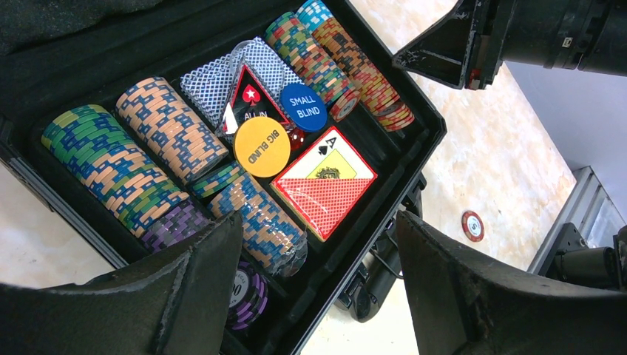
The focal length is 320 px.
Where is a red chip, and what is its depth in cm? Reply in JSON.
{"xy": [471, 220], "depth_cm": 40.8}
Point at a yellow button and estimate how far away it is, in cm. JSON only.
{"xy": [262, 140], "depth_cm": 24.8}
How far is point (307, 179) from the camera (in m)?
0.268
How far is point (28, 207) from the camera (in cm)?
19.4
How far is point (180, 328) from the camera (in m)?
0.082
